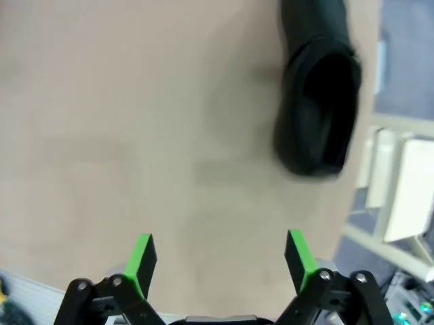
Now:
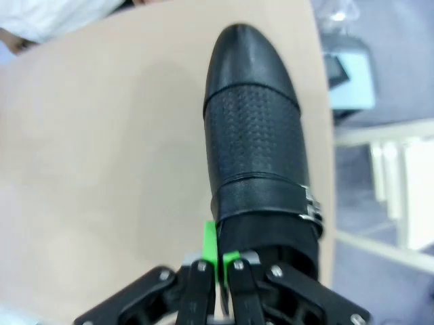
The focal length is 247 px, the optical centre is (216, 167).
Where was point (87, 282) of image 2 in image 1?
[67, 217]
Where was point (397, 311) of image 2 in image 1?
hidden
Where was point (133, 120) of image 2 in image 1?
[173, 29]
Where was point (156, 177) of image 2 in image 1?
[186, 98]
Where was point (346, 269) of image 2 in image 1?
hidden
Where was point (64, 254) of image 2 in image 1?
[44, 181]
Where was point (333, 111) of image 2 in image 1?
hidden
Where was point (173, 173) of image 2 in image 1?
[208, 97]
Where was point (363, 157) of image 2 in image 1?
hidden
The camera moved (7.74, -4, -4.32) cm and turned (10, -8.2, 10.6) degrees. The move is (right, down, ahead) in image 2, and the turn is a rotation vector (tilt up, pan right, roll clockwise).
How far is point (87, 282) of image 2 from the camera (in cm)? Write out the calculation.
In image 1: (67, 217)
Lens distortion: too large to triangulate
Depth by eye ~ 36.3 cm
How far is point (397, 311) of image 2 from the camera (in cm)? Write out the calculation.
In image 1: hidden, so can't triangulate
Depth by eye ~ 120.1 cm
